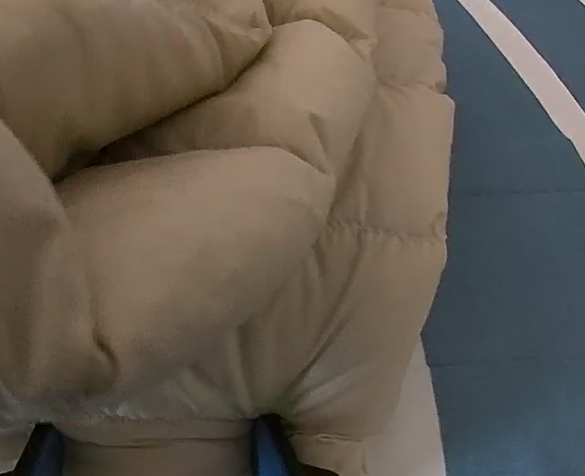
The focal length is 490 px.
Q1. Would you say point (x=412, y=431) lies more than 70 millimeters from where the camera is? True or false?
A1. True.

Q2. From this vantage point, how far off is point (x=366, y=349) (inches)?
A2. Approx. 3.9 inches.

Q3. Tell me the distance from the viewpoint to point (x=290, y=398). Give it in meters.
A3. Approx. 0.102 meters.

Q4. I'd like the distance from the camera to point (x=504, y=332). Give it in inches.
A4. Approx. 5.9 inches.

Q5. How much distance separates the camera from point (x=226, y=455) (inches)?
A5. Approx. 4.2 inches.

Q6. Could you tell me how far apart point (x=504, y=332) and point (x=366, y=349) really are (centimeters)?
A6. Approx. 7.6 centimeters.

